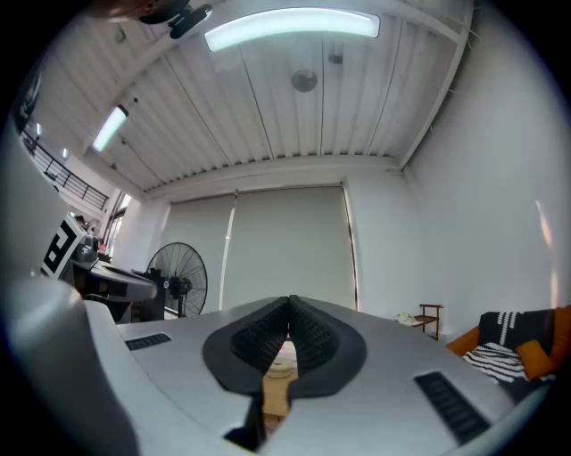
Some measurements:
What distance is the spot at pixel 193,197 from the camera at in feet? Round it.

roughly 8 ft

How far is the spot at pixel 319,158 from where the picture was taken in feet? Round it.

roughly 7 ft

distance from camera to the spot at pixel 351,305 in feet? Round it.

roughly 5 ft

